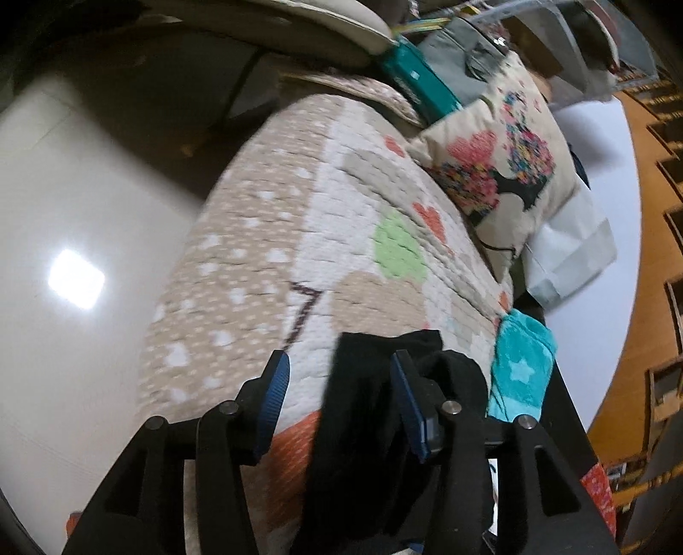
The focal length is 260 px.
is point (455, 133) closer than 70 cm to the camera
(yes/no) Yes
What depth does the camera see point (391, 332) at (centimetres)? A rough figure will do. About 23 cm from the camera.
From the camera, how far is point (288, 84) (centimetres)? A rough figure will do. Somewhere near 30 cm.
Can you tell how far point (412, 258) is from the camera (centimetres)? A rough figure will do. Roughly 29 cm.
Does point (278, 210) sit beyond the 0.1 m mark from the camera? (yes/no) Yes
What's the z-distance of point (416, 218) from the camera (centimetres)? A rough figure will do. Its depth is about 30 cm.
